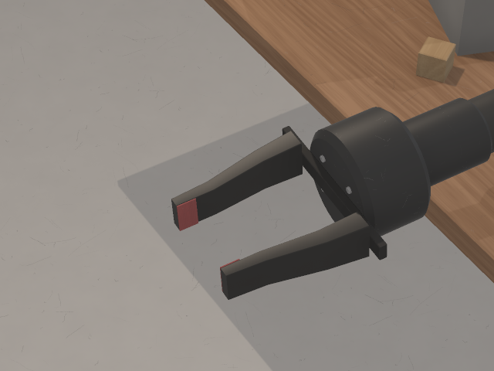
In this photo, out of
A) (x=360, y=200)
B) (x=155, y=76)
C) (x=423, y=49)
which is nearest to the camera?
(x=360, y=200)

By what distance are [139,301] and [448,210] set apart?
2.758 ft

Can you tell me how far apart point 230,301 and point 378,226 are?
1192 mm

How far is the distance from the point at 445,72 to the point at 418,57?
0.103ft

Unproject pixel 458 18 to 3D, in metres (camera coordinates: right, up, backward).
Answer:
(0.219, 0.173, -1.574)

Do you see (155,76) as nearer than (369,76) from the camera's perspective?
No

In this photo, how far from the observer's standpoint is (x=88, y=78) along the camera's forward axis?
254.5 centimetres

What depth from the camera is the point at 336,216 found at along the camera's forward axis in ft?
3.429

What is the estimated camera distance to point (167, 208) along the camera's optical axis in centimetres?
232.1

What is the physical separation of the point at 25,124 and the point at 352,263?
595 millimetres

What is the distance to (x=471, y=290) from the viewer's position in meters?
2.206

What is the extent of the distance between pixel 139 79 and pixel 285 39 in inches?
37.78

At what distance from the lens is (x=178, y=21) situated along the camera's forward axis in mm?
2665

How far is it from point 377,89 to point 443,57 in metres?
0.073

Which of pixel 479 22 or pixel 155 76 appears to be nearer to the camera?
pixel 479 22

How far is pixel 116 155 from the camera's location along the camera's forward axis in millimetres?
2406

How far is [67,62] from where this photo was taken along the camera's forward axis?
2.576m

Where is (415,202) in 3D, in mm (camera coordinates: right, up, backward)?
(112, -11, -1008)

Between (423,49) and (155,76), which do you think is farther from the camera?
(155,76)

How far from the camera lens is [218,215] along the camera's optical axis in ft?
7.583

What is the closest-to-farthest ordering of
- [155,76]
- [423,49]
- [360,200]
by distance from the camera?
[360,200], [423,49], [155,76]

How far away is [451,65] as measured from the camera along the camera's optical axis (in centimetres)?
157.5

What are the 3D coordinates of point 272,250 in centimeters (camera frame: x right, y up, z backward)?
(1.6, -4.1, -97.5)
